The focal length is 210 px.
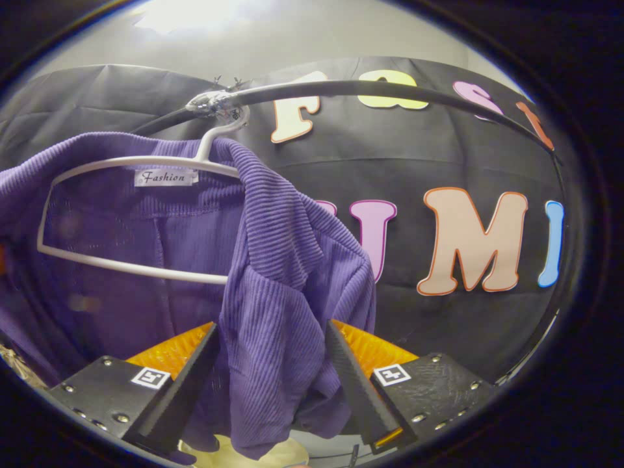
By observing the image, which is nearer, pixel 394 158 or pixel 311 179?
pixel 394 158

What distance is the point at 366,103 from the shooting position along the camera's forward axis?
55.4cm

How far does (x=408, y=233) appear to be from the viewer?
1.648ft

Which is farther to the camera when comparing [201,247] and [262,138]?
[262,138]

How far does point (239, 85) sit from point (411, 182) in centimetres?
108.7

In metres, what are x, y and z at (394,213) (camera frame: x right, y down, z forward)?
(0.221, -0.061, 0.518)

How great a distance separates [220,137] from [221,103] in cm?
4.4

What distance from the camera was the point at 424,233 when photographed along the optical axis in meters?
0.48

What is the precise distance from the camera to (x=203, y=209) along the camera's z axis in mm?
146

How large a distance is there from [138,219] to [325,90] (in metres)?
0.19

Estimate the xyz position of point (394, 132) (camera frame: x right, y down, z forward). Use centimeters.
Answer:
(25.9, -33.4, 51.9)

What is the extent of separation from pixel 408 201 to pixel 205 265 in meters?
0.51

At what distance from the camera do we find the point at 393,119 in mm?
519

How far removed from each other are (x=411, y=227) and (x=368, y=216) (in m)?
0.12

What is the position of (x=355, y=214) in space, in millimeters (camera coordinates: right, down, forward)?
(121, -62, 565)

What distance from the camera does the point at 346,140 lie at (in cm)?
58.0

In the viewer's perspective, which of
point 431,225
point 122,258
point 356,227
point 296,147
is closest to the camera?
point 122,258

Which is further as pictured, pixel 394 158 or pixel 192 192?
pixel 394 158

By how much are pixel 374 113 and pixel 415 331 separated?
0.74m

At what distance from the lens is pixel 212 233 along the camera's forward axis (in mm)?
151

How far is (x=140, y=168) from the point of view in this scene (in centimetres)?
10.7

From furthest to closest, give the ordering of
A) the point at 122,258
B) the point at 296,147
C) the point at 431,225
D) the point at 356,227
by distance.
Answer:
the point at 296,147
the point at 356,227
the point at 431,225
the point at 122,258

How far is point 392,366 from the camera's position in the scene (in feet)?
0.24
